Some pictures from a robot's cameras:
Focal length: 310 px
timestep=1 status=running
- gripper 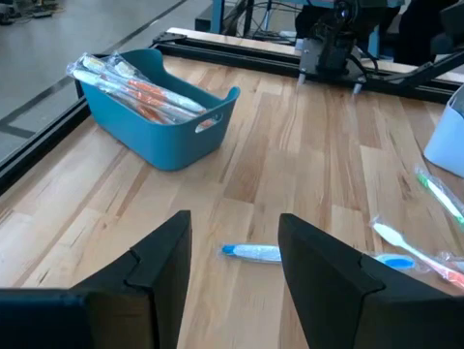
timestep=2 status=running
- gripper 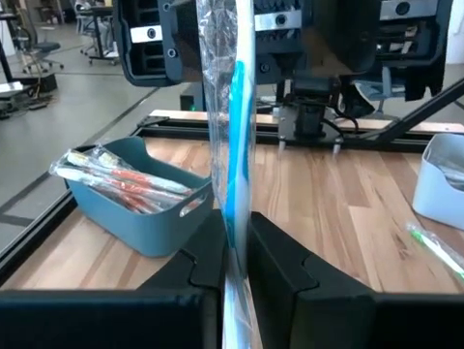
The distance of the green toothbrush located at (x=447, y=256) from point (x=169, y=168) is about 38 centimetres.
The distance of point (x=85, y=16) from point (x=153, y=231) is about 624 centimetres.
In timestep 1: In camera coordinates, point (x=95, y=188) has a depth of 35 centimetres.
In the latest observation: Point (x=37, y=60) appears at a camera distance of 471 centimetres.
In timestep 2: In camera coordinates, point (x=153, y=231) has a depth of 35 centimetres.
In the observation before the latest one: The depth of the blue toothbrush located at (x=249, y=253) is 31 centimetres.
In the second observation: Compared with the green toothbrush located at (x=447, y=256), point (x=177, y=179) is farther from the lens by 9 centimetres.
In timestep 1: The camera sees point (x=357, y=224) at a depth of 36 centimetres.
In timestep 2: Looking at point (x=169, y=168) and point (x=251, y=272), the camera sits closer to point (x=251, y=272).
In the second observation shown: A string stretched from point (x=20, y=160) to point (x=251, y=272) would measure 292 centimetres.
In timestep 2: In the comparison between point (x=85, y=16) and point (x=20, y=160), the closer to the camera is point (x=20, y=160).
